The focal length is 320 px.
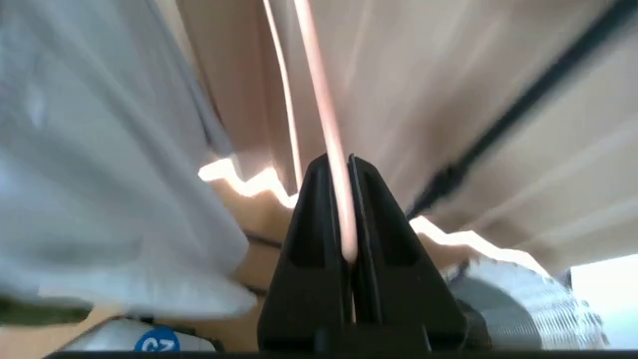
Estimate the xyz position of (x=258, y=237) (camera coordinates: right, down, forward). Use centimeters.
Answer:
(-18.7, 18.3, 102.5)

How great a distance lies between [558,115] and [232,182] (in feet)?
2.938

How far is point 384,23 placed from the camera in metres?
0.460

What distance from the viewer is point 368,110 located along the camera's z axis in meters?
0.642

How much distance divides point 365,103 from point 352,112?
39 mm

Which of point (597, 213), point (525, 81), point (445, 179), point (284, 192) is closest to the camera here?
point (445, 179)

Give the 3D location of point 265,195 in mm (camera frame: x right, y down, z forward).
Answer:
(-175, 54, 1090)

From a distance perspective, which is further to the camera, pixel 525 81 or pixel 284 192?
pixel 284 192

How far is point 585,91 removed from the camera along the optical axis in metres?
0.517

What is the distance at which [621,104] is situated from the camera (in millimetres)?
527

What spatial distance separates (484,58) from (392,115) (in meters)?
0.196

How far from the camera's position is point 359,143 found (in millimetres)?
752

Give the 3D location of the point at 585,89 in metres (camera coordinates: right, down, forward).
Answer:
(0.423, -0.143, 0.513)

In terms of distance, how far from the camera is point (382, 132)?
0.698 meters

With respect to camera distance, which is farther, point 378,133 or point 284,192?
point 284,192

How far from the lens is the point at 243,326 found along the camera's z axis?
3.044 ft

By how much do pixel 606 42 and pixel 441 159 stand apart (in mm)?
359

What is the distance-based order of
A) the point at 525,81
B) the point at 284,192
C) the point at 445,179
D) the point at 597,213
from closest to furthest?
the point at 445,179
the point at 525,81
the point at 597,213
the point at 284,192

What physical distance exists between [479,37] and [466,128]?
227 mm

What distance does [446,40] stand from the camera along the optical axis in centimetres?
46.5

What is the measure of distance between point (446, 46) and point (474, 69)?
6.9 centimetres

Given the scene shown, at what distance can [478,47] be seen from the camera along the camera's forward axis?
46.9 cm
